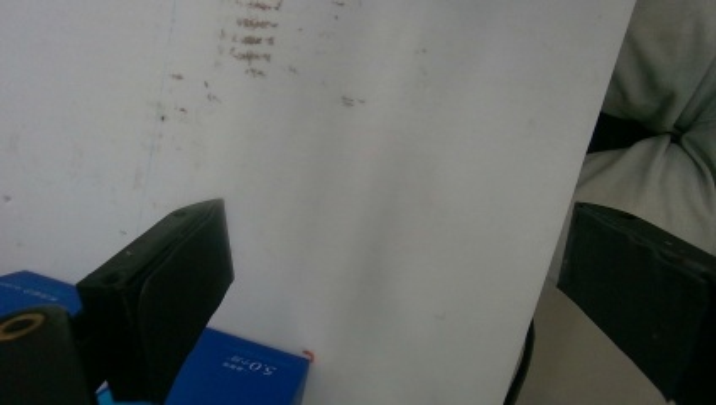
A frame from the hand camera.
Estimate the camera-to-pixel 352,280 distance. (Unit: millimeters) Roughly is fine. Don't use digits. two hundred sixty-three millimetres
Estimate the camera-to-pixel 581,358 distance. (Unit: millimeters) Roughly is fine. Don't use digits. six hundred forty-nine millimetres
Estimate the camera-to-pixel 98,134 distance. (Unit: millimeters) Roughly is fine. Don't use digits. two hundred seventy-three millimetres
